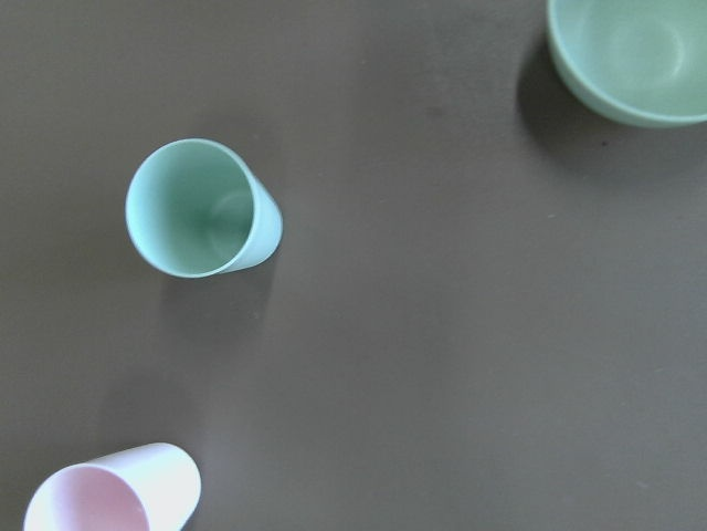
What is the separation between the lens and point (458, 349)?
33.4 cm

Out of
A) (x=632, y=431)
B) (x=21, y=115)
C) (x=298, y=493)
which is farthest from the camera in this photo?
(x=21, y=115)

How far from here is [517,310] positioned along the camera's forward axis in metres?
0.331

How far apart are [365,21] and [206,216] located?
0.177 metres

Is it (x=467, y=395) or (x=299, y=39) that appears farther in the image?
(x=299, y=39)

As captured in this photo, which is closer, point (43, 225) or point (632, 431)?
point (632, 431)

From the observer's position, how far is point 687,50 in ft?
1.040

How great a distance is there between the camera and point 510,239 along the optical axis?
0.335 m

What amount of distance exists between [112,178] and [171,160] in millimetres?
110

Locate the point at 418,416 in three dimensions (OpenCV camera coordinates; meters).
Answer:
(0.041, 0.100, 0.335)

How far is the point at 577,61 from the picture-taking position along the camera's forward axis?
1.056 feet

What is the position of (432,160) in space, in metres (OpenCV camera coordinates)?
(0.052, -0.070, 0.345)

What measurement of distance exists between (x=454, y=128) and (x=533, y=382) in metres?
0.174

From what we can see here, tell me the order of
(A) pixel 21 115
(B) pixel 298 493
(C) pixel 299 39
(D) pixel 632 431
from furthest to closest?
(A) pixel 21 115, (C) pixel 299 39, (B) pixel 298 493, (D) pixel 632 431

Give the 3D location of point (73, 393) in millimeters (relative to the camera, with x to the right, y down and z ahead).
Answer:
(-203, 94, 369)

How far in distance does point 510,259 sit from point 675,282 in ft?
0.332

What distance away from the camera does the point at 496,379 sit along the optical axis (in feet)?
1.082

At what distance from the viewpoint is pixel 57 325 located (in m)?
0.374

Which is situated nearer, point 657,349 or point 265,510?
point 657,349

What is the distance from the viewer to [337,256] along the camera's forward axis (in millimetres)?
350

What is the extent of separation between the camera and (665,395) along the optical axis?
31.6 centimetres

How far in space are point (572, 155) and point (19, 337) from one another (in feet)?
1.356

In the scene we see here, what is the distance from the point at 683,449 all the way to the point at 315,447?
23.0 centimetres
